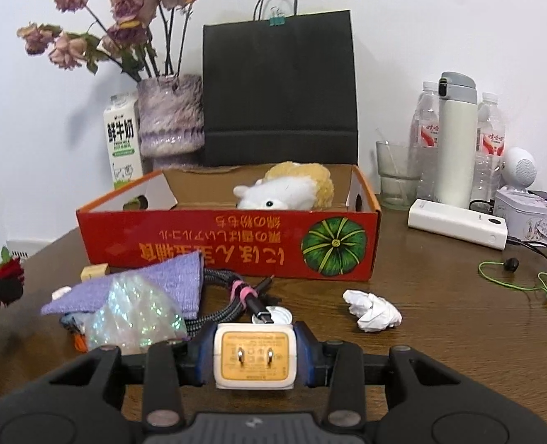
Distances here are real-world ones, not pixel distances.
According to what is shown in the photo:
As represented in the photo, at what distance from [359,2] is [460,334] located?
1.915 feet

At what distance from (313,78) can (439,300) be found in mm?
367

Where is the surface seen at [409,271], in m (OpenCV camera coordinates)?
(0.146, 0.049, 0.303)

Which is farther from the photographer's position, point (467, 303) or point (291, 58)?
point (291, 58)

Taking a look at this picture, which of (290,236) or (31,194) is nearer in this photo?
(290,236)

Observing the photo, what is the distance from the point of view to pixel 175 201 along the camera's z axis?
53.1 centimetres

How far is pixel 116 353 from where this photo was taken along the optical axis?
3.10 inches

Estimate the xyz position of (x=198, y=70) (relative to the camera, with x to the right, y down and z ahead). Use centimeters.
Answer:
(-14.9, -32.1, 57.6)

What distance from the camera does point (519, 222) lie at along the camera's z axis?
34.4 cm

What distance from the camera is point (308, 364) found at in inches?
3.62

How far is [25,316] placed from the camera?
0.767 ft

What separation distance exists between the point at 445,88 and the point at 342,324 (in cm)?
37.8

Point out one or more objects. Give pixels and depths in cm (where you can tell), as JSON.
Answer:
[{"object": "crumpled white paper ball", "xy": [372, 311], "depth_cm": 20.7}, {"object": "brown wooden counter", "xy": [441, 329], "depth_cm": 21.3}, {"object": "red cardboard box", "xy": [230, 242], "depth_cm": 28.9}, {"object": "white-and-yellow plush toy", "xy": [288, 192], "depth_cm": 31.4}, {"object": "lilac knitted cloth", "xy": [168, 283]}, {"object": "boxy white charger", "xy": [254, 356], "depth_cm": 10.5}]

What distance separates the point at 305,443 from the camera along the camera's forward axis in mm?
45

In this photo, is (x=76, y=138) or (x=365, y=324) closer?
(x=365, y=324)

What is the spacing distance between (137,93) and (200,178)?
21.4 cm

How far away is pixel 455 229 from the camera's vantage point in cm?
36.9

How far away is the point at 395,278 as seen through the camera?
0.289 meters
